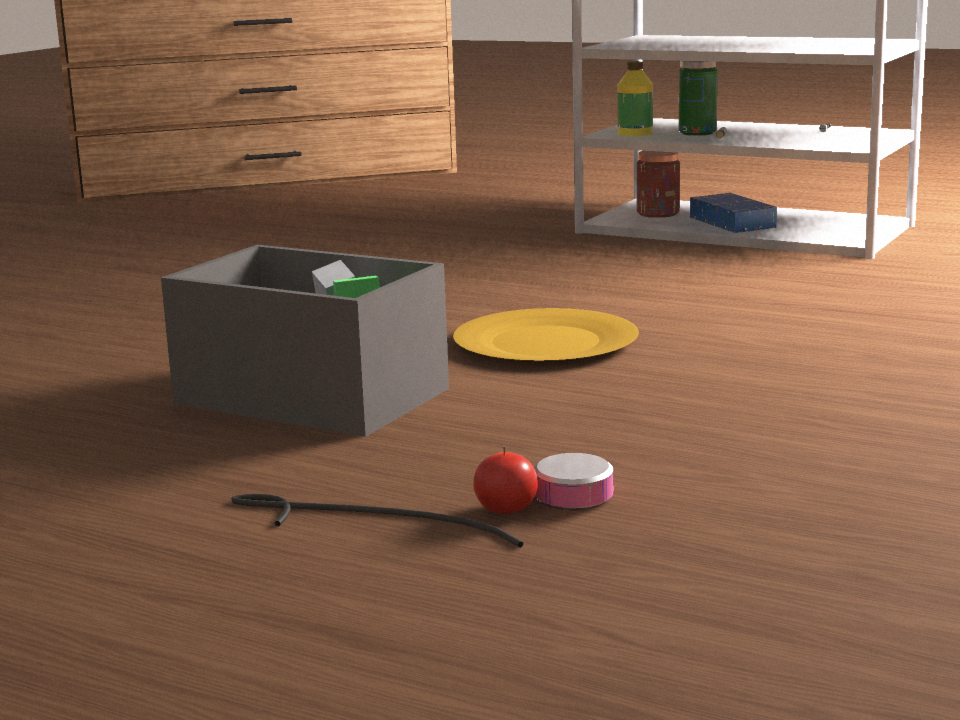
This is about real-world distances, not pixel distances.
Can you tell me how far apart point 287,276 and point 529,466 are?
62.1cm

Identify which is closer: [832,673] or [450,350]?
[832,673]

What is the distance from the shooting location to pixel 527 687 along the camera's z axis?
120.2 centimetres

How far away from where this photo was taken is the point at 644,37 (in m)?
2.899

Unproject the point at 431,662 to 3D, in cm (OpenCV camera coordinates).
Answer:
(-4.1, 25.6, 124.6)

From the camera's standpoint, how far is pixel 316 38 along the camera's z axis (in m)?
3.315

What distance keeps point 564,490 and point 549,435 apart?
23.2 centimetres

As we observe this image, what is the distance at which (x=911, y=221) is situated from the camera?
9.109 ft

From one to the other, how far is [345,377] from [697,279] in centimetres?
87.6

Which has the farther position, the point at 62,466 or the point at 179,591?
the point at 62,466

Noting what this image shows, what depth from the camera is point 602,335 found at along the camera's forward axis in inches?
84.22

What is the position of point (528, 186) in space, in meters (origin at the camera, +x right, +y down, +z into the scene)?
(0.109, -0.389, 3.302)

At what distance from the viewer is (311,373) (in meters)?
1.795

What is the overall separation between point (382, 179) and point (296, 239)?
2.083 ft

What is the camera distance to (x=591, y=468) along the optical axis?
1.563 m

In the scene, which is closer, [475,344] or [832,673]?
[832,673]

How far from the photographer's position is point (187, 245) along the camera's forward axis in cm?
283.4

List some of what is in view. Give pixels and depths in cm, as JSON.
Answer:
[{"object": "plate", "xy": [545, 334], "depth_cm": 216.0}]
